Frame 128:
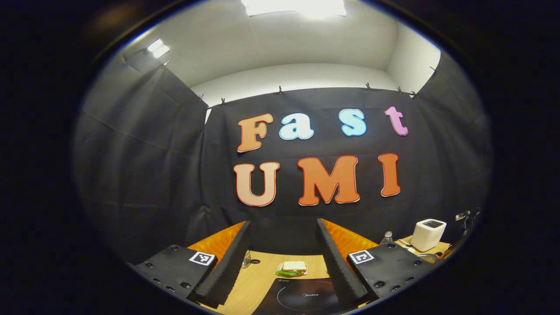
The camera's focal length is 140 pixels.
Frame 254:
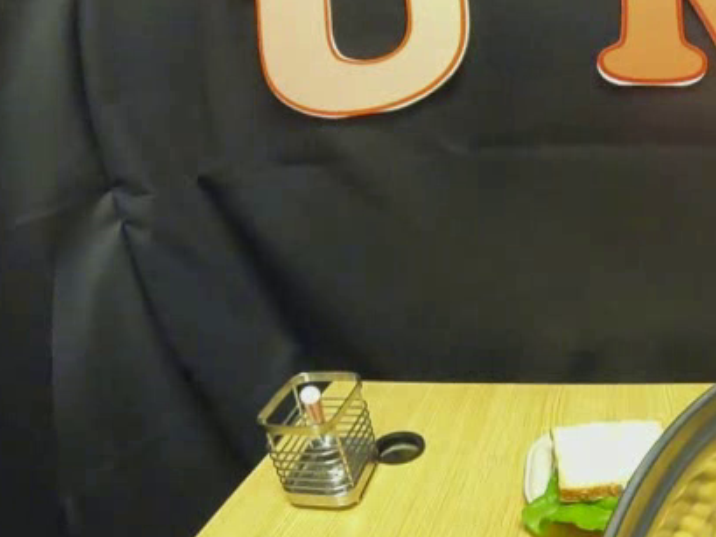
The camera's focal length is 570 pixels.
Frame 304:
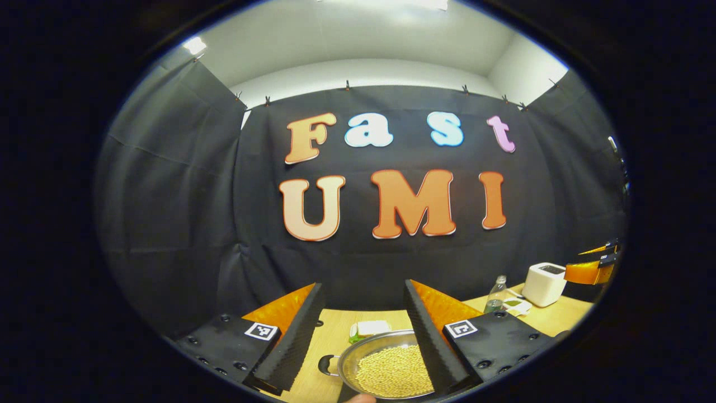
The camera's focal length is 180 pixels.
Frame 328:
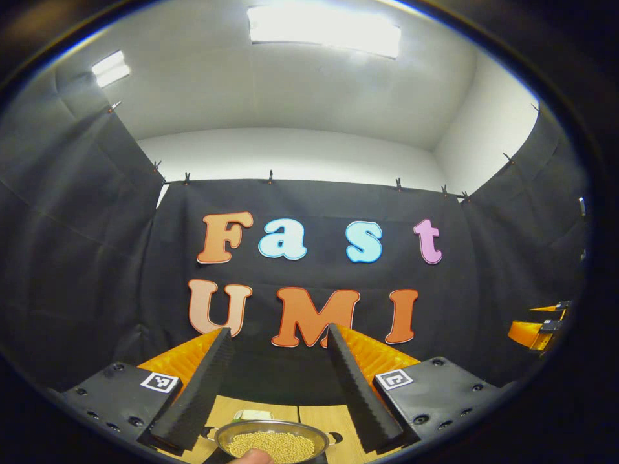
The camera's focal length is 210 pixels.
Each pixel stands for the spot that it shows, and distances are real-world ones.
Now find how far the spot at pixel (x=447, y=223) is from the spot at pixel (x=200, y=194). 107.3 cm
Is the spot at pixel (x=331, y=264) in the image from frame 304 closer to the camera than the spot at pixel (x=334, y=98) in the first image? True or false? True
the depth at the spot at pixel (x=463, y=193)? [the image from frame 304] 65.3 cm
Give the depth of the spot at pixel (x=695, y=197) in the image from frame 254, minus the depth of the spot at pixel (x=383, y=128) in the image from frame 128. -21.1 cm
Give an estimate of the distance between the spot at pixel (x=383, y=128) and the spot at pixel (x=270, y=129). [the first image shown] 74.6 cm
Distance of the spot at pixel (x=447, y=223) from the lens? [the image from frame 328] 74.0 cm
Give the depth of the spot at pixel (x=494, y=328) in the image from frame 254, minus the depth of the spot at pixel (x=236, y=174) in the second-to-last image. -21.9 cm
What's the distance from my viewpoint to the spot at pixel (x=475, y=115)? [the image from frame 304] 65.3 cm
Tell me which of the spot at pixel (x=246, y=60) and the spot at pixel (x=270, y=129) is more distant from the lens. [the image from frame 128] The spot at pixel (x=246, y=60)
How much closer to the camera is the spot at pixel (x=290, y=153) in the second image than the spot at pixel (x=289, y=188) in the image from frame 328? 17.1 cm
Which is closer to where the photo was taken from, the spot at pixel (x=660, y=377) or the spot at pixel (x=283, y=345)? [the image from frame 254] The spot at pixel (x=660, y=377)
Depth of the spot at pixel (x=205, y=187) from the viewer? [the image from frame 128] 91.6 cm
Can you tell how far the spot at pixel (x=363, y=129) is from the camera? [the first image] 73.1 cm
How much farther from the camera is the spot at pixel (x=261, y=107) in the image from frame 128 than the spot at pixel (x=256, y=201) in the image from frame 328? 16.9 cm
